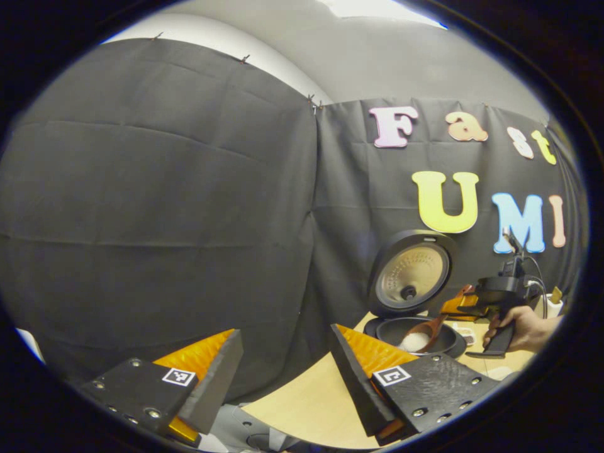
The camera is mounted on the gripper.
Between the surface at (455, 228) and the surface at (430, 151), what's the distance?
A) 226.3 cm
B) 104.2 cm
C) 48.0 cm
D) 491.7 cm
C
Between the open rice cooker at pixel (412, 274) and the surface at (302, 367), what's the distance?
A) 22.9 cm
B) 110.5 cm
C) 50.3 cm
D) 10.4 cm
B
Between the surface at (404, 279) and the surface at (278, 322), what's the distance?
A) 34.5 cm
B) 68.2 cm
C) 134.8 cm
B
Between the surface at (155, 154) and the surface at (384, 363), what's the distance?
A) 25.6 cm
B) 71.8 cm
C) 42.9 cm
D) 120.2 cm
B
Give the depth of the surface at (430, 151) relative to the camera.
A) 136.9 cm
B) 33.2 cm
C) 85.4 cm
D) 53.2 cm
C
i need the depth for the surface at (404, 279)
A) 49.4 cm
B) 92.5 cm
A
Which is farther away in this picture, the surface at (302, 367) or the open rice cooker at pixel (412, 274)?
A) the open rice cooker at pixel (412, 274)
B) the surface at (302, 367)
B
So how far away from us is the surface at (155, 154) in this picture?
A) 46.5 cm
B) 27.6 cm
A
